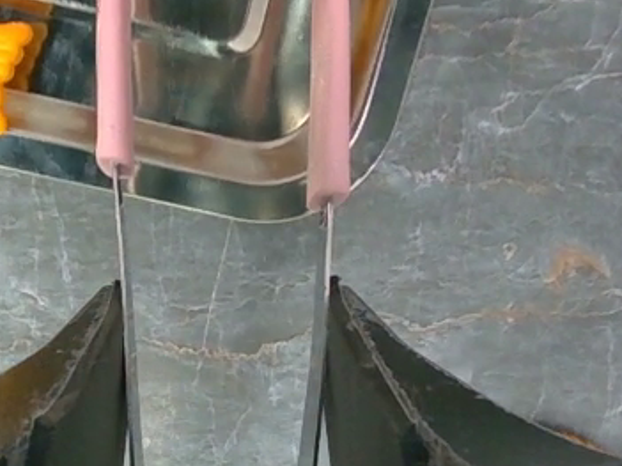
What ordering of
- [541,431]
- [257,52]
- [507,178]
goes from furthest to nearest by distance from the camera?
[507,178], [257,52], [541,431]

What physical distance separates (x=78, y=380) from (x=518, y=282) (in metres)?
0.173

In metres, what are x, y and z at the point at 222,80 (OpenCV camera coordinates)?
(-0.025, -0.042, 0.208)

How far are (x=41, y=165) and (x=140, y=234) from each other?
0.036 meters

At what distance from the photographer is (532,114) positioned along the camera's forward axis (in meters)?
0.227

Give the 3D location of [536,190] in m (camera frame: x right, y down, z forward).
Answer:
(0.066, -0.013, 0.233)

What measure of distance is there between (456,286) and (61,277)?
0.118 metres

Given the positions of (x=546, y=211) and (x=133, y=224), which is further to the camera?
(x=546, y=211)

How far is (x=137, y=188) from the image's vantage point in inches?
7.98

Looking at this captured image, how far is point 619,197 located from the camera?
9.39 inches

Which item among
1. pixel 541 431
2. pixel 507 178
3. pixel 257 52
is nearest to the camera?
pixel 541 431

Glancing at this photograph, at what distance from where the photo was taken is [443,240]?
23.3 centimetres

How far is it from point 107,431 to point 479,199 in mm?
159

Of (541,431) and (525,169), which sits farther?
(525,169)

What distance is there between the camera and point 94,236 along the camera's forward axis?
21.4 centimetres

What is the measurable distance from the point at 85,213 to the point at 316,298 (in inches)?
2.84

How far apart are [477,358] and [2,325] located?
145 millimetres

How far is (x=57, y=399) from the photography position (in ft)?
0.284

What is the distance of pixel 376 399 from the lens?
0.091 metres

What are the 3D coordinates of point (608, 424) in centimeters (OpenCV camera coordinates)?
(9.6, 6.2, 25.9)

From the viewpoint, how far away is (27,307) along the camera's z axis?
21.6 cm

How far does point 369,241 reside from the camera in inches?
9.01

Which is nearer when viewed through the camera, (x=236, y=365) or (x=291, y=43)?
(x=291, y=43)
